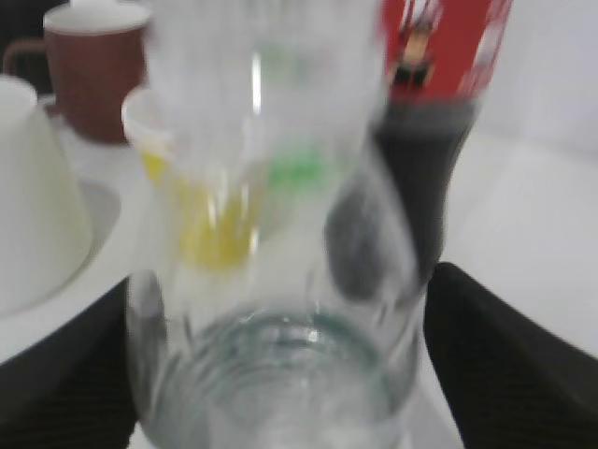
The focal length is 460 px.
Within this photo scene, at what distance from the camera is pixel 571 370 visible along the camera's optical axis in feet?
0.24

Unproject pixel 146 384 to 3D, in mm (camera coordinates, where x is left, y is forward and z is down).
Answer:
(37, 109, 42)

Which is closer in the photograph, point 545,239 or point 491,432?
point 491,432

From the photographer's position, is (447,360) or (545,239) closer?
(447,360)

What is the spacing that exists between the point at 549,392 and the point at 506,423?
0.02 m

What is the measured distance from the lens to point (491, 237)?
325 millimetres

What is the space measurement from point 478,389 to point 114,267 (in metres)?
0.27

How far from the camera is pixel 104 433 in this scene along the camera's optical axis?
0.289 ft

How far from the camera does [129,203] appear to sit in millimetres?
367

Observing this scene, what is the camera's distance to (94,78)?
0.38 metres

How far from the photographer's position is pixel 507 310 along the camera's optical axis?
0.309 ft

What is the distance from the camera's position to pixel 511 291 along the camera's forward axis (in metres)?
0.28

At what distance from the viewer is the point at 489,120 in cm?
43.7

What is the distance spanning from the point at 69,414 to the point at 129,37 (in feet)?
1.18

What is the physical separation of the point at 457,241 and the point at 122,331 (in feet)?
0.89

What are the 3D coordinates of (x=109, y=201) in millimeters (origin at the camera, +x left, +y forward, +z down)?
(154, 371, -5)

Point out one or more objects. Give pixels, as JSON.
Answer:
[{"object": "cestbon", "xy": [272, 281]}]
